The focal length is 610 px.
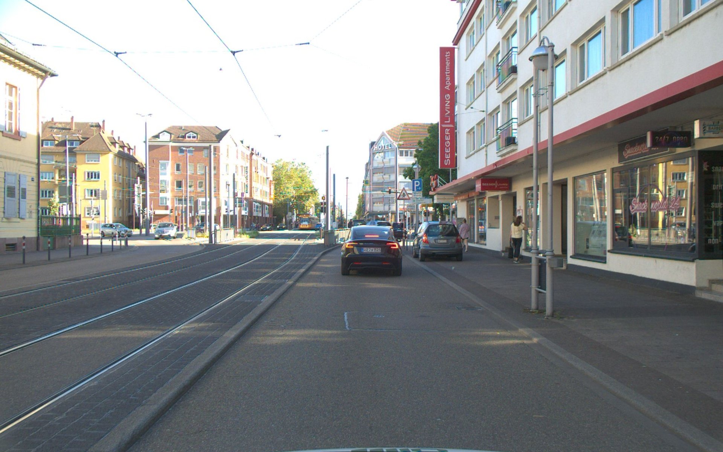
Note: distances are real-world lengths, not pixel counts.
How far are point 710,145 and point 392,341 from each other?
7.81 metres

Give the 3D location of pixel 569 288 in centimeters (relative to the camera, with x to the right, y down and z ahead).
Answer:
(467, 146, 1406)

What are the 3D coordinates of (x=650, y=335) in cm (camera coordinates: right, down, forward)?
(388, 147, 833)

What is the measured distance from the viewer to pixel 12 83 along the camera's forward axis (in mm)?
28890

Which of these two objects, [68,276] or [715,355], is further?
[68,276]

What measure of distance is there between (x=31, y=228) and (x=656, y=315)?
98.0ft

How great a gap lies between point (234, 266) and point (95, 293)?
805 centimetres

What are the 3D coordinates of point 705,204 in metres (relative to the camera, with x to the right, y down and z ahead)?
(7.61, -0.39, 13.71)

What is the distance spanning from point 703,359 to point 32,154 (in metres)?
31.8

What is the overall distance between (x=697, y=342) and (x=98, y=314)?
870 centimetres

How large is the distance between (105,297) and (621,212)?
12.6 m

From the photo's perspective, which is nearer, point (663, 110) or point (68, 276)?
point (663, 110)

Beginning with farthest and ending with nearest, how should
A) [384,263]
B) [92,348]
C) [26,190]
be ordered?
[26,190], [384,263], [92,348]

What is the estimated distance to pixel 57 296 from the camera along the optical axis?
12074 millimetres

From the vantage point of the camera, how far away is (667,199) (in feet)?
43.9

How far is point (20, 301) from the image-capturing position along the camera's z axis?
1149cm

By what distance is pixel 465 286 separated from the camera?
15.0 metres

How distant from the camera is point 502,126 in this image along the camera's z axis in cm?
2796

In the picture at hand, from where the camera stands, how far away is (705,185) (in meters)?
13.7

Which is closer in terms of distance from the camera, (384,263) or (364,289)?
(364,289)

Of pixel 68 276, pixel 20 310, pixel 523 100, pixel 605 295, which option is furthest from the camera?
pixel 523 100

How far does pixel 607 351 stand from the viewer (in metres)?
7.39

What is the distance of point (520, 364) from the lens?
22.5ft
